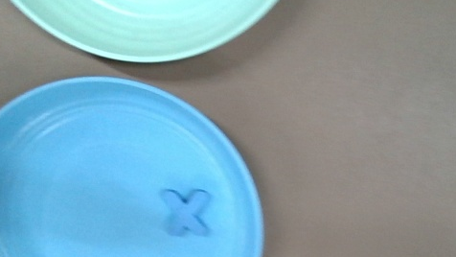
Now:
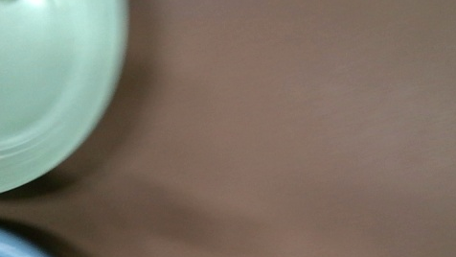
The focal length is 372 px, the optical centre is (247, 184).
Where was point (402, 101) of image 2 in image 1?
out of view
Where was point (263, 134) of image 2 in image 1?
[383, 33]
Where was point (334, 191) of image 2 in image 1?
[444, 91]
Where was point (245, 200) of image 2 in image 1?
[361, 97]
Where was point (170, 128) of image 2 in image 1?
[297, 24]
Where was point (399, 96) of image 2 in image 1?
out of view
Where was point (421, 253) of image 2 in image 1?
out of view
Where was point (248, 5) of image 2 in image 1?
out of view
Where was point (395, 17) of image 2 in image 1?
out of view
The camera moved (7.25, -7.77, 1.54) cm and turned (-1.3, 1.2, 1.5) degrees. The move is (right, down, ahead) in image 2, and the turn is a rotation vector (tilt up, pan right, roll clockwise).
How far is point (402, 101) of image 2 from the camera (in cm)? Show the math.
In image 1: out of view, so can't triangulate
Estimated depth ≈ 22.8 cm
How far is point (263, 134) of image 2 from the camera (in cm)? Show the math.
In image 1: (383, 33)
Lens distortion: small
Without the rotation = (383, 33) rotated by (1.3, -1.2, -1.5) degrees = (371, 21)
Disparity in y = 21 - 134 = -113 px
Pixels from centre = 21 - 184 = -163 px
Depth = (focal length · move down - pixels from centre · move ahead) / disparity = (372 · (-7.77) - (-163) · 1.54) / (-113) = (-2890.44 - (-251.02)) / (-113) = -2639.42 / (-113) = 23.4 cm
